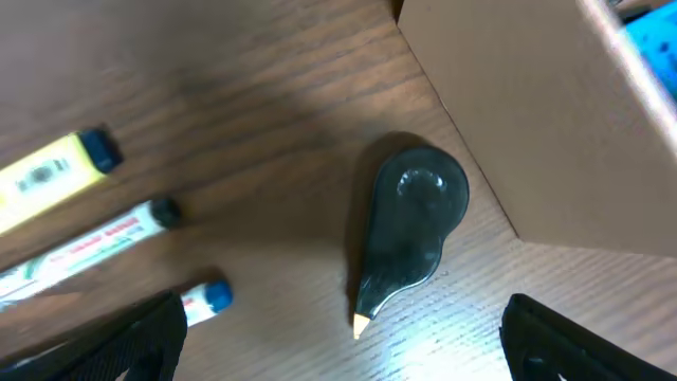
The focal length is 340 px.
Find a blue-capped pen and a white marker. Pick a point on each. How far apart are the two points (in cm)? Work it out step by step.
Blue-capped pen: at (206, 300), depth ~ 15.8 cm
White marker: at (86, 243), depth ~ 16.1 cm
Gap across the image ~ 6.4 cm
Depth gap = 16.1 - 15.8 = 0.3 cm
Distance = sqrt(gap across the image**2 + depth gap**2) = sqrt(6.4**2 + 0.3**2) = 6.4 cm
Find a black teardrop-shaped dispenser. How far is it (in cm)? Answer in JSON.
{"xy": [412, 229], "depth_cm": 16.2}
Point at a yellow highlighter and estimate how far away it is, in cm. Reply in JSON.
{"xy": [53, 174], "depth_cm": 16.1}
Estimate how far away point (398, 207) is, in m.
0.163
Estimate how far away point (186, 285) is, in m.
0.172
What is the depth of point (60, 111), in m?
0.180
